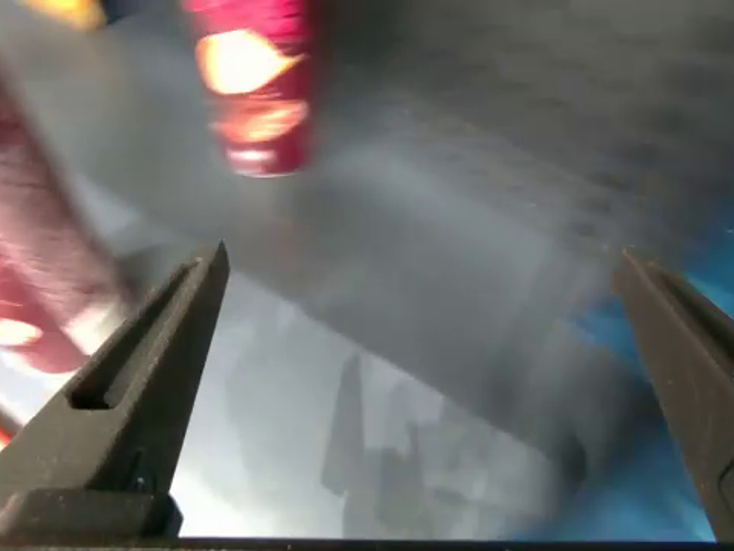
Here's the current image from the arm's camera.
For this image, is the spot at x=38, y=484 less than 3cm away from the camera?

no

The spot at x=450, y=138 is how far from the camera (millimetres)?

It's roughly 370mm from the lens.

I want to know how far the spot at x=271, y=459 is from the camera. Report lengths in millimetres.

271mm or so.

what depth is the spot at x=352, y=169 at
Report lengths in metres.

About 0.402m.

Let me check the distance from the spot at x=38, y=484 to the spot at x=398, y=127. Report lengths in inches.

Looks like 14.2in.

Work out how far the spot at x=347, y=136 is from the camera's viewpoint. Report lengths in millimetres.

It's 418mm away.

